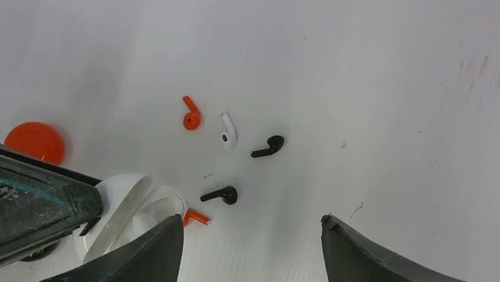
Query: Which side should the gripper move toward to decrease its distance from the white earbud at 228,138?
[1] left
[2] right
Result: 1
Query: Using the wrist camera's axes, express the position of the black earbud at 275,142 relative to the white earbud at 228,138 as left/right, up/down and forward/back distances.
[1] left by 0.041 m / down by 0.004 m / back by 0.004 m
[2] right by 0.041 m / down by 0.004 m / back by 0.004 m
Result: 2
